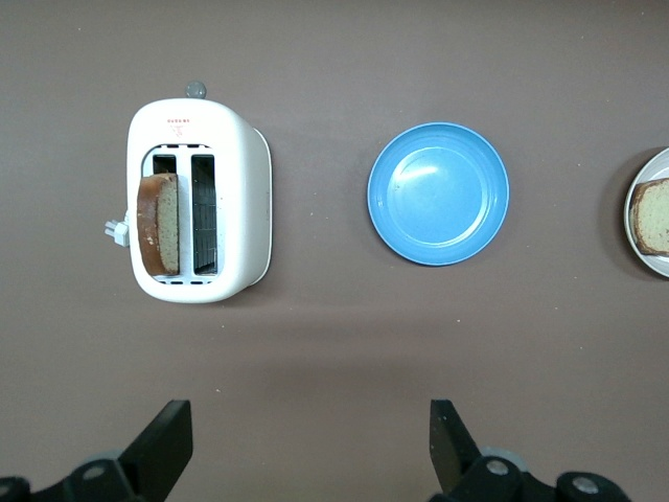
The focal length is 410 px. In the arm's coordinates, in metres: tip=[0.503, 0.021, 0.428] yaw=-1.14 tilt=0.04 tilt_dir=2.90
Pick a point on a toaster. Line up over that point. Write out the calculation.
Toaster: at (191, 146)
Going straight down, the gripper lands at: (338, 262)
Error right in the picture ≈ -0.150 m
Error up in the picture ≈ 0.148 m
Picture right, in the arm's axes = (cos(yaw), sin(yaw)) = (cos(-1.14), sin(-1.14)) = (0.418, -0.909)
Picture up, in the arm's axes = (-sin(yaw), cos(yaw)) = (0.909, 0.418)
Move = error right · picture right + error up · picture up = -0.150 · (0.418, -0.909) + 0.148 · (0.909, 0.418) = (0.072, 0.198) m
Target = tip + move = (0.503, 0.021) + (0.072, 0.198) = (0.575, 0.219) m
Length of the move = √(0.072² + 0.198²) = 0.211 m
Already lined up (within 0.02 m)? 0.211 ≥ 0.02, so no
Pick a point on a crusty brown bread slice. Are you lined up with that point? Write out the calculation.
Crusty brown bread slice: at (159, 194)
Going straight down, the gripper lands at: (338, 262)
Error right in the picture ≈ -0.167 m
Error up in the picture ≈ 0.097 m
Picture right, in the arm's axes = (cos(yaw), sin(yaw)) = (cos(-1.14), sin(-1.14)) = (0.418, -0.909)
Picture up, in the arm's axes = (-sin(yaw), cos(yaw)) = (0.909, 0.418)
Move = error right · picture right + error up · picture up = -0.167 · (0.418, -0.909) + 0.097 · (0.909, 0.418) = (0.018, 0.192) m
Target = tip + move = (0.503, 0.021) + (0.018, 0.192) = (0.521, 0.213) m
Length of the move = √(0.018² + 0.192²) = 0.193 m
Lined up (within 0.02 m)? 0.193 ≥ 0.02, so no
